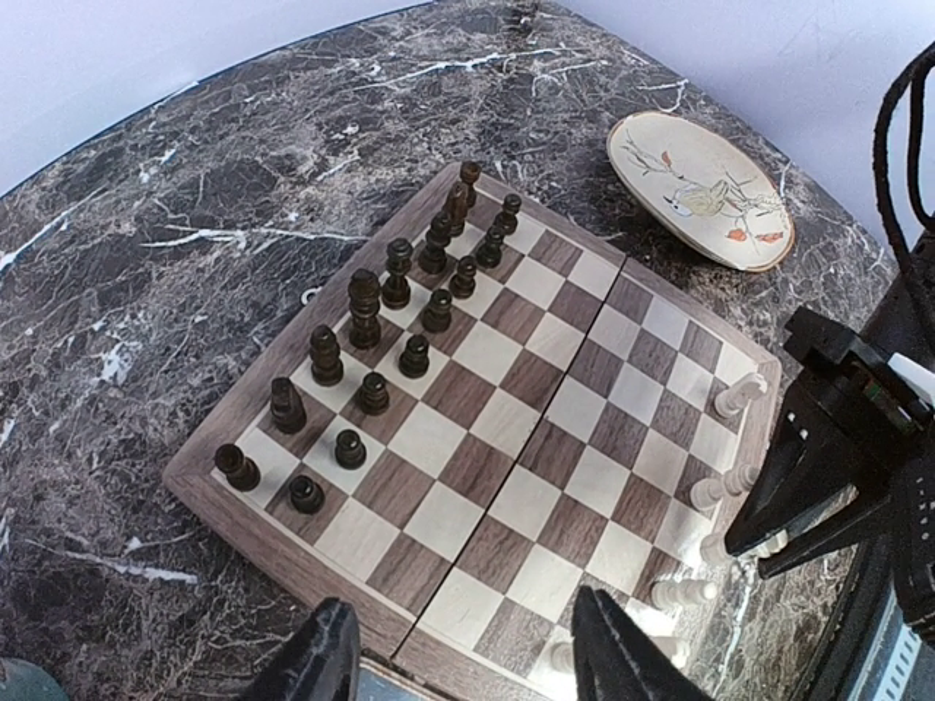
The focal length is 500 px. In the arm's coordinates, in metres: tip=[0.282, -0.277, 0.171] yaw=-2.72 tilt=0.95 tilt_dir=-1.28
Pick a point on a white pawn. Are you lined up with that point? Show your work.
White pawn: at (751, 386)
Where the gripper would land if it went straight down: (413, 615)
Error right in the picture ≈ 0.190 m
Error up in the picture ≈ 0.110 m
Picture right, in the arm's axes = (cos(yaw), sin(yaw)) = (cos(-2.72), sin(-2.72)) = (-0.912, -0.409)
Picture up, in the arm's axes = (-sin(yaw), cos(yaw)) = (0.409, -0.912)
Move = error right × picture right + error up × picture up = 0.190 × (-0.912, -0.409) + 0.110 × (0.409, -0.912) = (-0.128, -0.178) m
New position = tip + move = (0.282, -0.277) + (-0.128, -0.178) = (0.154, -0.455) m
Distance to move = √((-0.128)² + (-0.178)²) = 0.219 m
Lined up (within 0.02 m)? 0.219 ≥ 0.02, so no
